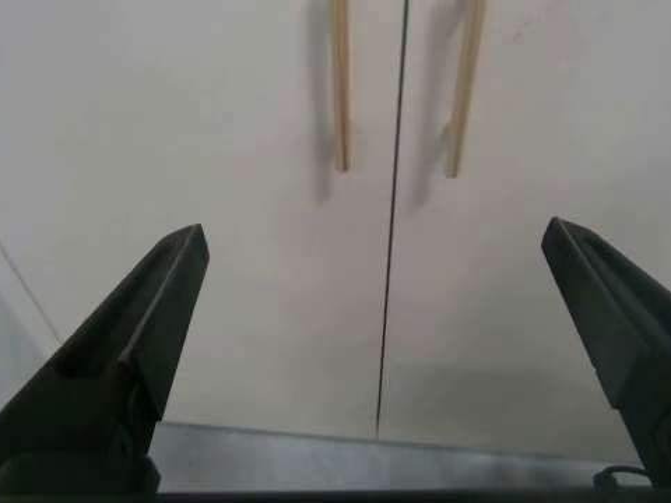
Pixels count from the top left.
Which one is more in the foreground, the surface at (379, 119) or the surface at (278, 242)?
surface at (379, 119)
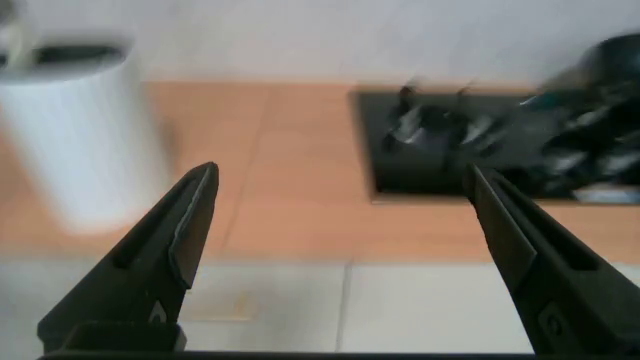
Which one is more in the foreground, the hob seen at (480, 140) or the holder seen at (81, 130)?
holder
